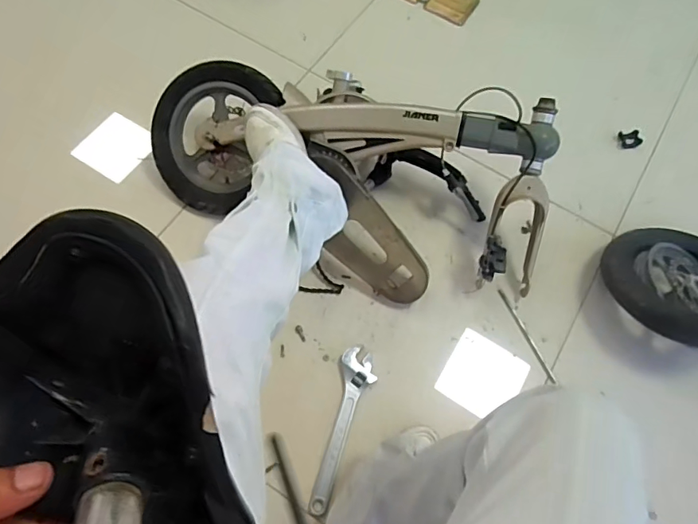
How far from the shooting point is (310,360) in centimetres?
93.0

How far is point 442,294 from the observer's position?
0.998 meters

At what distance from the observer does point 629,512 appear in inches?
15.67

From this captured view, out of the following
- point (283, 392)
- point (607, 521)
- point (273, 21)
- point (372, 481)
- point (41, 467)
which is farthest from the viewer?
point (273, 21)

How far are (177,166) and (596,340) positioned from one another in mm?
917

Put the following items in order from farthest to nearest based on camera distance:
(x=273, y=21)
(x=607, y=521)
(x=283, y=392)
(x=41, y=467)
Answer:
(x=273, y=21), (x=283, y=392), (x=607, y=521), (x=41, y=467)

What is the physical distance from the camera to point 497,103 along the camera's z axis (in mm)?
894

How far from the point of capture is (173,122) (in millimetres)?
1018

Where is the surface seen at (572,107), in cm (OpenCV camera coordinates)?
(56.2, -38.7, 125.0)

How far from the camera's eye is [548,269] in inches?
41.32

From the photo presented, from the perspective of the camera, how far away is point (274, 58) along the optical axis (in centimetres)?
126.9

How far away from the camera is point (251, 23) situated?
4.281 ft

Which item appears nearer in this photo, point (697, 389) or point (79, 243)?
point (79, 243)

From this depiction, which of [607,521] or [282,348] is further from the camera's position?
[282,348]

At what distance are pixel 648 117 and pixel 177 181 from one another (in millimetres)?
1106

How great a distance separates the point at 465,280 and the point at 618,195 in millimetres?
421

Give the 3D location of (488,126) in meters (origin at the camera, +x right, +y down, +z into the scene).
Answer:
(0.257, -0.250, 0.917)

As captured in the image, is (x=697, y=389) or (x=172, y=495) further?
(x=697, y=389)

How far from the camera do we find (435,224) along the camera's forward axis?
3.516 feet

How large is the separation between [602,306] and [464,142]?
0.437 m

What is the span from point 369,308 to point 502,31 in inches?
34.24

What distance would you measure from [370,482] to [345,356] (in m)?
0.253

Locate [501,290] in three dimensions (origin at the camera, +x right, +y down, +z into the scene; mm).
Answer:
(309, 57, 1005)
